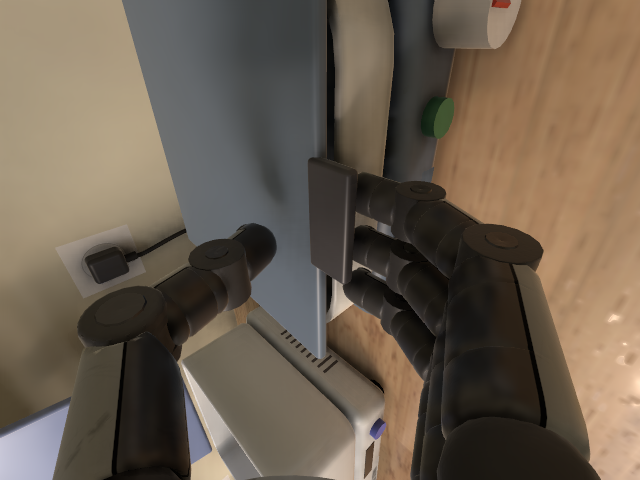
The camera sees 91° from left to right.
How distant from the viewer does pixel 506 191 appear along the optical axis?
164 millimetres

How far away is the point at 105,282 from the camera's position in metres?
0.420

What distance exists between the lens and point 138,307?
0.284 feet

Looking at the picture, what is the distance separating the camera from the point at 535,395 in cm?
4.2

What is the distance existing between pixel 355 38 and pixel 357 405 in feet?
0.958

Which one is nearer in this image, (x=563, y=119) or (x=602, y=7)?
(x=602, y=7)

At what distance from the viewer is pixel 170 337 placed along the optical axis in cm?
9.3

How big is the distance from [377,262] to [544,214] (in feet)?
0.322

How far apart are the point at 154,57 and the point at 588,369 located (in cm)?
30.3

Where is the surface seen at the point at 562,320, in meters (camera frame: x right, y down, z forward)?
(0.130, 0.043, 0.169)

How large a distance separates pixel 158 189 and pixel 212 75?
1.062 feet

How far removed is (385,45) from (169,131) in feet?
0.539

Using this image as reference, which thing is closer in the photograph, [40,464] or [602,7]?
[602,7]

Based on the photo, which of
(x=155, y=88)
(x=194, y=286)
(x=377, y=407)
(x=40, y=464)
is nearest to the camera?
(x=194, y=286)

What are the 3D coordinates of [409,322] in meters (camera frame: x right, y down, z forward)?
(0.033, 0.030, 0.116)

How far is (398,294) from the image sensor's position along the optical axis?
0.418 feet

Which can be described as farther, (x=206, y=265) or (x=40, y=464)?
(x=40, y=464)

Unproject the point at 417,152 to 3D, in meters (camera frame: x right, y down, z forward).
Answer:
(0.048, -0.043, 0.155)

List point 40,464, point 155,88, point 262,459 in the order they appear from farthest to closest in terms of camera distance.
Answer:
1. point 40,464
2. point 262,459
3. point 155,88

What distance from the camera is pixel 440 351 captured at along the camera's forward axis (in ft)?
0.267

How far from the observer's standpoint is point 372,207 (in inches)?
4.34

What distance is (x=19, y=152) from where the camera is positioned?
1.047 feet

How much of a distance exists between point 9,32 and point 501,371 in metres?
0.444
